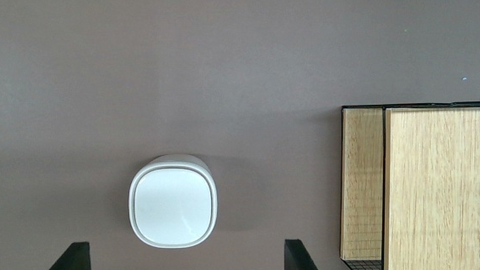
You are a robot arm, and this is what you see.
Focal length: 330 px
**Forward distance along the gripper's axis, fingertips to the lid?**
325 millimetres

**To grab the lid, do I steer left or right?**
Left

